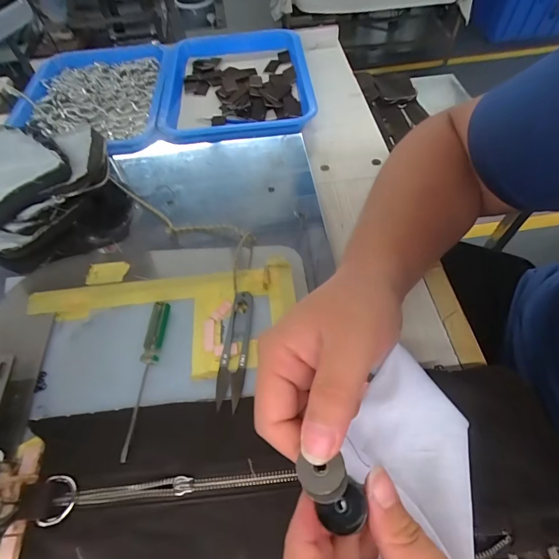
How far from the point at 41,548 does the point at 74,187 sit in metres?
0.308

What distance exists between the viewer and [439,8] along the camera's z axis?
5.802ft

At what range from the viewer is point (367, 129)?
0.479m

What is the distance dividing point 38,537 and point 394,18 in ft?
8.280

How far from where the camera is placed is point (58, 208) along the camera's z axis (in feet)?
1.197

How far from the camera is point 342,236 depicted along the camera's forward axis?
15.54 inches

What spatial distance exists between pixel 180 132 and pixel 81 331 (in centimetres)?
29.0

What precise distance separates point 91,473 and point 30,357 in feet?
0.396

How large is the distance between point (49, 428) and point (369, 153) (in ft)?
1.489

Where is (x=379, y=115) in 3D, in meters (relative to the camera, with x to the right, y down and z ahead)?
(0.249, -0.408, 0.842)

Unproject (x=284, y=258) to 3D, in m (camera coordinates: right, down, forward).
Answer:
(0.005, -0.021, 0.341)

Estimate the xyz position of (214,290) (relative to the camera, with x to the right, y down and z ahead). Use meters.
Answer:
(-0.064, 0.011, 0.328)

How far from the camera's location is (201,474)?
0.241m

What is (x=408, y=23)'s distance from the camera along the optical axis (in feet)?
6.131

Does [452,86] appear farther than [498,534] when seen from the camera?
Yes

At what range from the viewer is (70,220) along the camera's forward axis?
379 mm

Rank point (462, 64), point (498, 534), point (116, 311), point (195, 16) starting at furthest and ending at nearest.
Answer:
point (195, 16)
point (462, 64)
point (116, 311)
point (498, 534)

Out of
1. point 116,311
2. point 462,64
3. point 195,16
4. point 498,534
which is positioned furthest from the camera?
point 195,16

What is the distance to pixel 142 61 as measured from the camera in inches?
22.96

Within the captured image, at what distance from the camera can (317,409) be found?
0.165m

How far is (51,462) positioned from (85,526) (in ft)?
0.181

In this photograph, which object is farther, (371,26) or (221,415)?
(371,26)

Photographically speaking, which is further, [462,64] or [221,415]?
[462,64]
